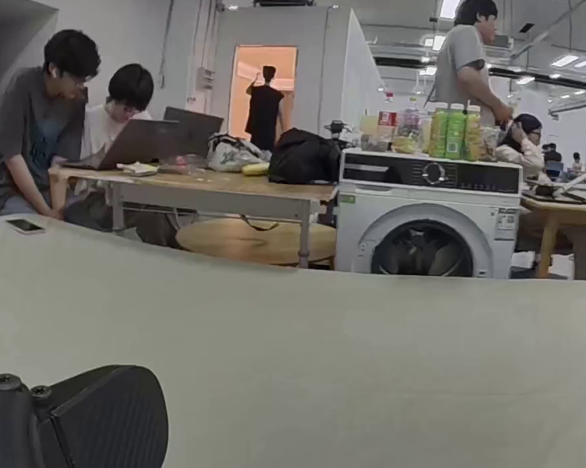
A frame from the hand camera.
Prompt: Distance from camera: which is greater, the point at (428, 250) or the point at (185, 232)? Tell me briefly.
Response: The point at (185, 232), by depth.

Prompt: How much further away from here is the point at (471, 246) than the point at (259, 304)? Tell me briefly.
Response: Close to 405 mm.

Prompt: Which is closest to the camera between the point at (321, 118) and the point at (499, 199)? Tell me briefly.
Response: The point at (499, 199), it seems.

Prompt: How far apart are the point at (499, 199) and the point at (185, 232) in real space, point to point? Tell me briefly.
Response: 1297 mm

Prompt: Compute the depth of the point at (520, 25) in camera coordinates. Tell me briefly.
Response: Close to 6406 mm.

